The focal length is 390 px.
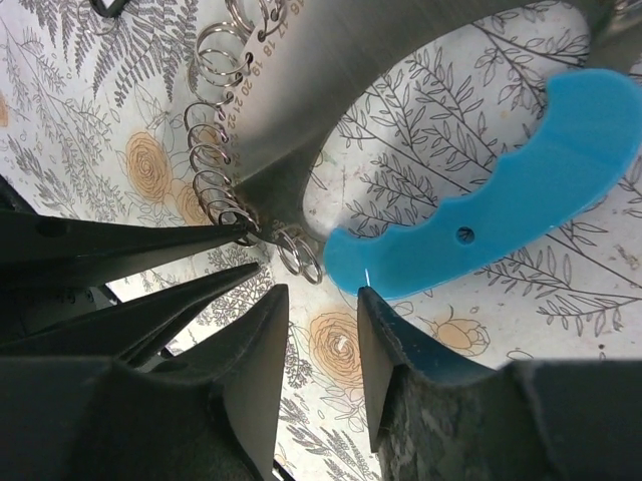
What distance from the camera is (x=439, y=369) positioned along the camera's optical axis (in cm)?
7.2

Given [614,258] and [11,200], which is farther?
[11,200]

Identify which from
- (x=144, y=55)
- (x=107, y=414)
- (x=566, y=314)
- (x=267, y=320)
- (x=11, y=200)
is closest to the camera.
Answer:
(x=107, y=414)

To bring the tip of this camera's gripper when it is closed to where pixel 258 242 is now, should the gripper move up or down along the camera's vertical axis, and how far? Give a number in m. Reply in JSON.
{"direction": "up", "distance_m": 0.020}

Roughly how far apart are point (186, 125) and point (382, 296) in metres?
0.13

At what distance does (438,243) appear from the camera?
0.14 m

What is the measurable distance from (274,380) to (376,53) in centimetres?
11.1

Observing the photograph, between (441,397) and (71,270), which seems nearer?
(441,397)

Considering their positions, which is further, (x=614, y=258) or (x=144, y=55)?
(x=144, y=55)

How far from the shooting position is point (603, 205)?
0.11 metres

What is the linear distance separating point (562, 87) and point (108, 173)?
9.42 inches

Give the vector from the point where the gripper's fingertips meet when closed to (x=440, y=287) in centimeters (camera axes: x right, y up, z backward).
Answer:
(4.4, 0.3, 0.2)

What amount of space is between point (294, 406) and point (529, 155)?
0.552 feet

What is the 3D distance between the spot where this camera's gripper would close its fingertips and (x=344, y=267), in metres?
0.02

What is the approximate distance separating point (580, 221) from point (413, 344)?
0.07 meters

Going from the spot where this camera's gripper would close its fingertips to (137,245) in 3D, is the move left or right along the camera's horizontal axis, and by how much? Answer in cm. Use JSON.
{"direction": "left", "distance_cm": 6.9}

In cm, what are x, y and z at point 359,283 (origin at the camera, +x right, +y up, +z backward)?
(1.4, -1.5, -16.0)

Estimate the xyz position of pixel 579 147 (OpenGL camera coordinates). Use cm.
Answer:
(7.2, 2.8, -11.0)

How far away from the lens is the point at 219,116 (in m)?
0.18

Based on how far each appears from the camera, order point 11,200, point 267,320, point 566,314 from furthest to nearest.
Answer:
point 11,200 → point 566,314 → point 267,320

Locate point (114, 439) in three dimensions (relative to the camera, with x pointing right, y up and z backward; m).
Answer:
(-0.019, -0.017, -0.035)

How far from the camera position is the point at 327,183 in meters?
0.16

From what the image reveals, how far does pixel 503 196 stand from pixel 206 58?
0.14m

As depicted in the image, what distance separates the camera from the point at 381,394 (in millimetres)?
87

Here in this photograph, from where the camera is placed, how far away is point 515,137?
120mm

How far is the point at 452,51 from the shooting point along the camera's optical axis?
121 mm

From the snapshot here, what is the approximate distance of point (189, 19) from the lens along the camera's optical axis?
0.17m
